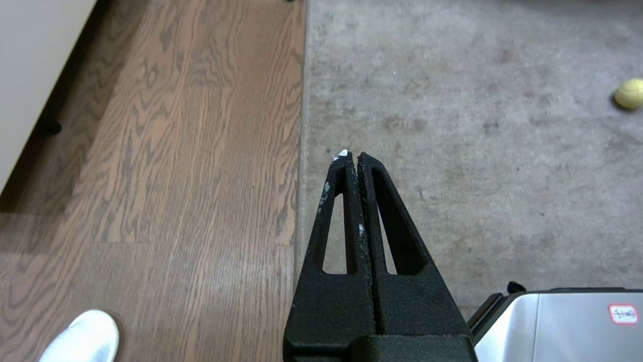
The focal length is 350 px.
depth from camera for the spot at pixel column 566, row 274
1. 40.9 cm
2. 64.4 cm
2. 64.4 cm
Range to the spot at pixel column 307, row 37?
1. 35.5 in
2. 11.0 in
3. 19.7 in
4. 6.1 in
1. 35.5 in
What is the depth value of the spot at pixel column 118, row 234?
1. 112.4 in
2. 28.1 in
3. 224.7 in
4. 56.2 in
2. 28.1 in
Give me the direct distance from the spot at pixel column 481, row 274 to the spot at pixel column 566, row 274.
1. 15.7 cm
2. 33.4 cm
1. 15.7 cm
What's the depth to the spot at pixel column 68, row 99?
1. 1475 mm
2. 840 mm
2. 840 mm
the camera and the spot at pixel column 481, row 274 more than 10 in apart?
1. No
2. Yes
2. Yes
